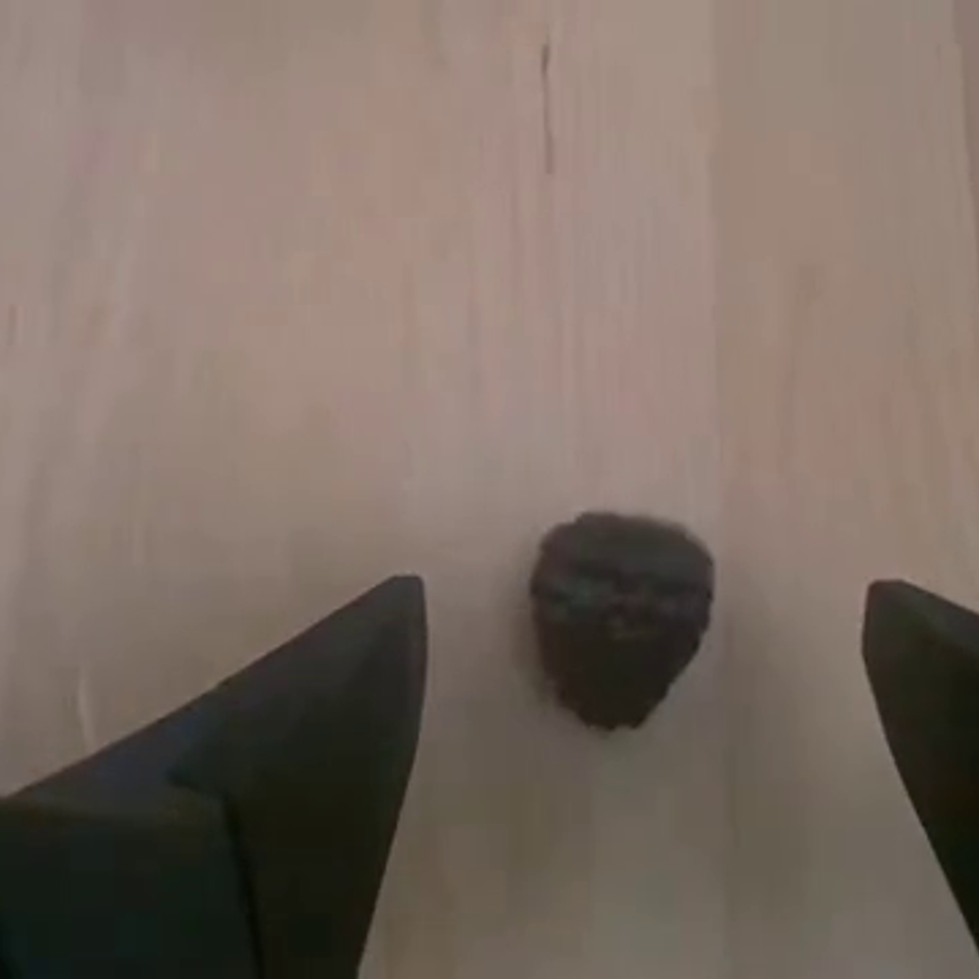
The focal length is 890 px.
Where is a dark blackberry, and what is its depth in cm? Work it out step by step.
Position in the image: (624, 618)
Opposite edges: (594, 727), (636, 514)
Apparent size = √((636 − 594)² + (727 − 514)²) = 217 px
Physical size ≈ 3.1 cm
Distance from the camera = focal length × physical size / apparent size = 890 × 3.1 / 217 = 12.7 cm
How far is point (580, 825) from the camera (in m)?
0.12
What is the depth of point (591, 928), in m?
0.12
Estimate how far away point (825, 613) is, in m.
0.14
